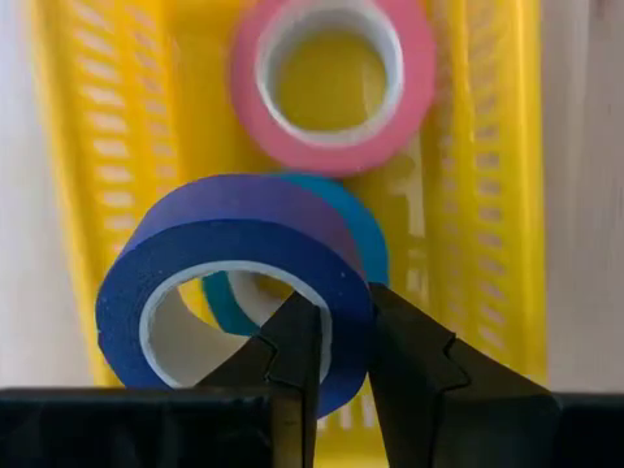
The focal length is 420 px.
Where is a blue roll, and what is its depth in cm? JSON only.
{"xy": [237, 222], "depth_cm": 8.0}
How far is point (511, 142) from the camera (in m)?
0.09
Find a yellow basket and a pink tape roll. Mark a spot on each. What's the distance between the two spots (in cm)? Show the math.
Yellow basket: pixel (133, 53), depth ~ 12.9 cm
Pink tape roll: pixel (337, 154), depth ~ 12.4 cm
Difference in the image plane ~ 7.0 cm
Depth difference = 12.9 - 12.4 = 0.5 cm
Straight-line distance = sqrt(difference in the image plane**2 + depth difference**2) = sqrt(7.0**2 + 0.5**2) = 7.0 cm
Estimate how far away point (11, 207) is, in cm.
16.3
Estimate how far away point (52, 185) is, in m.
0.16
